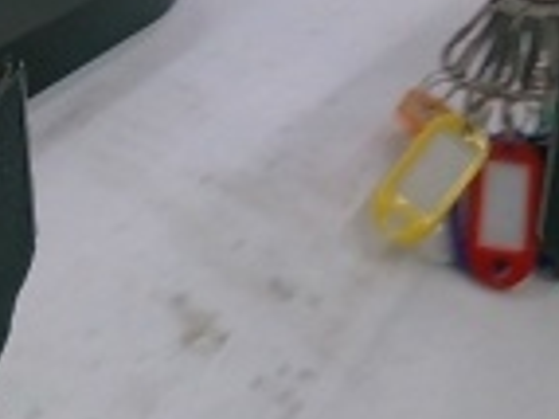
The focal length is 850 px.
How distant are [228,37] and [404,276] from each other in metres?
0.146

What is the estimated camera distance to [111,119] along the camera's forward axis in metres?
0.302

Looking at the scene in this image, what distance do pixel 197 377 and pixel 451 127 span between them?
0.128m

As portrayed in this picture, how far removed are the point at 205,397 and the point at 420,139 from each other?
0.423 feet

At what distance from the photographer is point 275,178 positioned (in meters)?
0.298

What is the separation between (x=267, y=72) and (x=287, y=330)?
5.43 inches

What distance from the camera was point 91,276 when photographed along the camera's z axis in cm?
24.5

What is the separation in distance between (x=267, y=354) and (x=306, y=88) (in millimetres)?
142

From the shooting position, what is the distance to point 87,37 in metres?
0.315

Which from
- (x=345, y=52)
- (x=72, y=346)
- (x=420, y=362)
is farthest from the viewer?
(x=345, y=52)

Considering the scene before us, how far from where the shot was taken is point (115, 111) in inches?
12.06

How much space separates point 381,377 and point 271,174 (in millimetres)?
87

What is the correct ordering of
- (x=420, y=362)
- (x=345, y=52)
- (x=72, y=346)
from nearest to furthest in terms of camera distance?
(x=72, y=346) → (x=420, y=362) → (x=345, y=52)

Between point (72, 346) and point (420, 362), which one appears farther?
point (420, 362)

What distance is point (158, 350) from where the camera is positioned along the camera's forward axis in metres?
0.231

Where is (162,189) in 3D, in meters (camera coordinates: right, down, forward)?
(-0.039, -0.007, 0.279)

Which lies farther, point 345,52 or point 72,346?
point 345,52

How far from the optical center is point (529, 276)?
0.289 metres

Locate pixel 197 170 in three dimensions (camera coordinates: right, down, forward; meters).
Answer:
(-0.029, -0.014, 0.291)

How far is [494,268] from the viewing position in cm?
28.2

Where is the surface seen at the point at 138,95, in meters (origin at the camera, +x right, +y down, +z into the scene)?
(-0.054, -0.043, 0.317)

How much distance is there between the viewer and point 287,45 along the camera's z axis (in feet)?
1.219
